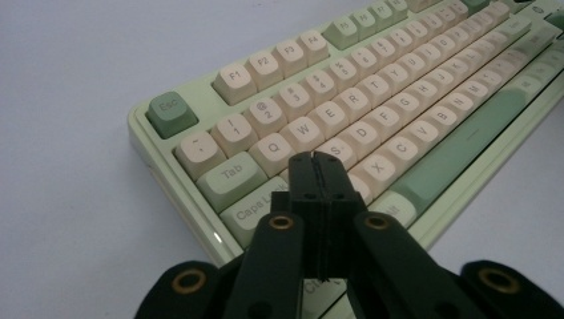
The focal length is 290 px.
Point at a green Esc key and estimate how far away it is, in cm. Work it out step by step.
Location: (170, 116)
Endpoints: (159, 96), (180, 130)
Size in the image = √((180 - 159)² + (130 - 96)²) = 40 px
Real size ≈ 1.9 cm
Distance = focal length · real size / size in the image = 290 · 1.9 / 40 = 13.8 cm
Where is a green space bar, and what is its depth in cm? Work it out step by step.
Location: (426, 181)
Endpoints: (449, 135), (474, 159)
Size in the image = √((474 - 449)² + (159 - 135)²) = 35 px
Real size ≈ 1.7 cm
Distance = focal length · real size / size in the image = 290 · 1.7 / 35 = 14.1 cm
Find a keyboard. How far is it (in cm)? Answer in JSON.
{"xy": [411, 89], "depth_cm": 17.1}
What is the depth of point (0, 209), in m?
0.14
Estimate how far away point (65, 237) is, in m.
0.14
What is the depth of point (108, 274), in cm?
12.9
